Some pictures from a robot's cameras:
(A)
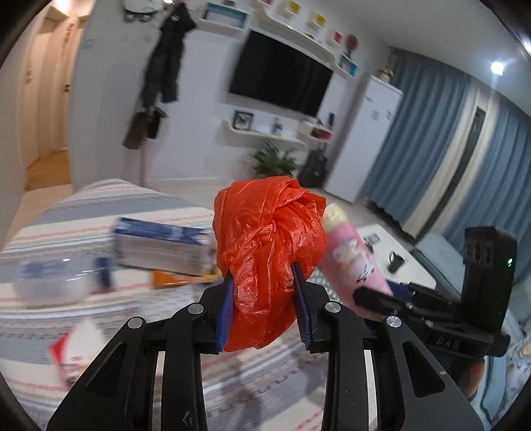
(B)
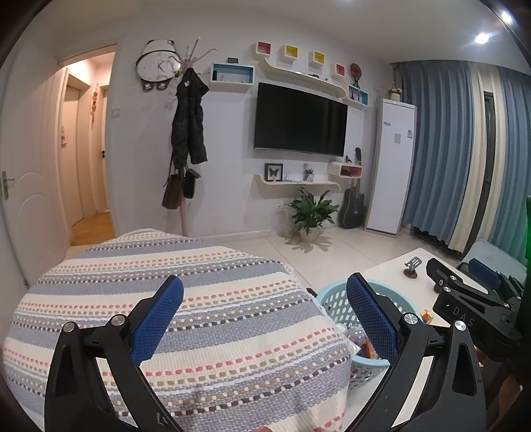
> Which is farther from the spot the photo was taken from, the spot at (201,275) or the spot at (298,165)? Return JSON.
{"value": "spot at (298,165)"}
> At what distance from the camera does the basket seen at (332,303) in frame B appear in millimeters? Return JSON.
{"value_mm": 479}
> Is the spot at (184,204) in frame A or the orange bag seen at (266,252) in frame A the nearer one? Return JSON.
{"value": "orange bag seen at (266,252) in frame A"}
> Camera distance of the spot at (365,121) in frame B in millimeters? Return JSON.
{"value_mm": 2218}
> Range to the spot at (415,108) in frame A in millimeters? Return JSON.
{"value_mm": 1865}
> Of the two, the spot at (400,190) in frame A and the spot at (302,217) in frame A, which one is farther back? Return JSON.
{"value": "spot at (400,190) in frame A"}
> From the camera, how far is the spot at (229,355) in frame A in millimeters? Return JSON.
{"value_mm": 197}
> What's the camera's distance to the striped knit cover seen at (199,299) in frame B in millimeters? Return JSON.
{"value_mm": 302}
